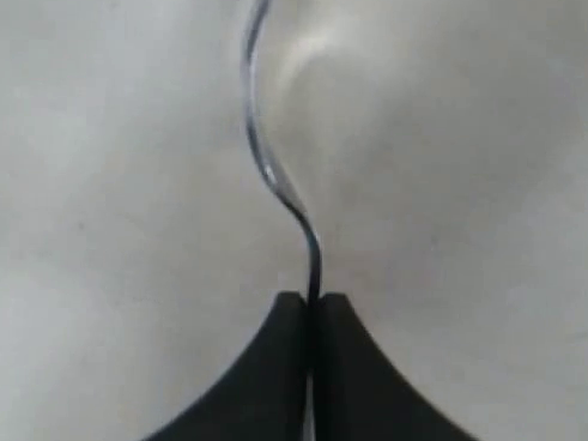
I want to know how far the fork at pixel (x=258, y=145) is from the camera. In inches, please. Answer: Roughly 4.8 in.
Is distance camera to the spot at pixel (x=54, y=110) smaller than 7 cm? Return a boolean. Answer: false
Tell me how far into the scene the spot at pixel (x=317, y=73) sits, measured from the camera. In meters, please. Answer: The camera is 0.115 m from the spot at pixel (x=317, y=73).
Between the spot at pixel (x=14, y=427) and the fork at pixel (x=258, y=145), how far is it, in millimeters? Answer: About 99 mm.
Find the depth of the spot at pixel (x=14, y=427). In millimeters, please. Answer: Close to 155 mm.
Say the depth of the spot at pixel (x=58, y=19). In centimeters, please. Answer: It's roughly 11.3 cm from the lens.
